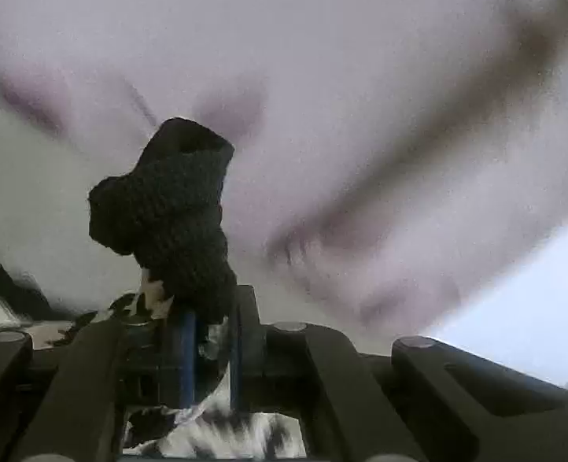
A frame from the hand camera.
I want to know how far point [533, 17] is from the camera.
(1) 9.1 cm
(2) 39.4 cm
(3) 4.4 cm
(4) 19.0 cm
(2)
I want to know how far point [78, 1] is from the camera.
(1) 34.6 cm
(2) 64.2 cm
(1)
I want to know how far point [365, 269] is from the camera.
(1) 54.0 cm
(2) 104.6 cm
(1)
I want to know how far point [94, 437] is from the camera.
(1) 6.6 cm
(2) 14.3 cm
(1)
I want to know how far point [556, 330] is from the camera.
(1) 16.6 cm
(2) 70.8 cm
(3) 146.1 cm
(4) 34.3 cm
(2)
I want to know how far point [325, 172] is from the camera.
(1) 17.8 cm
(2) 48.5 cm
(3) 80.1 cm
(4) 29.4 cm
(2)
